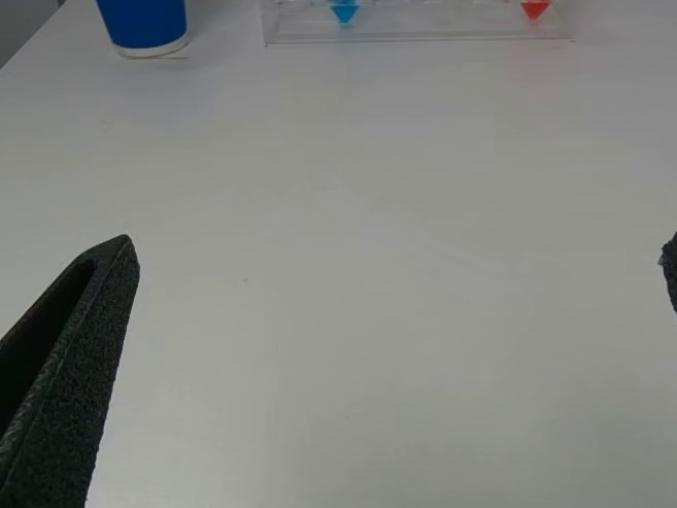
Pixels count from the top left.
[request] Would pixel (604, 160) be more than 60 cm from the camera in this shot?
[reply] no
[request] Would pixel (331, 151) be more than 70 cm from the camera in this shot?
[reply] no
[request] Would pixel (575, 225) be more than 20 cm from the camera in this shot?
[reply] yes
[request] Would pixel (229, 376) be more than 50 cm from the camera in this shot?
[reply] no
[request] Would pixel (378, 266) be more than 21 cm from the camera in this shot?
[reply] yes
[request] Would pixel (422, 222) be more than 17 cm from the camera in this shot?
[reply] yes
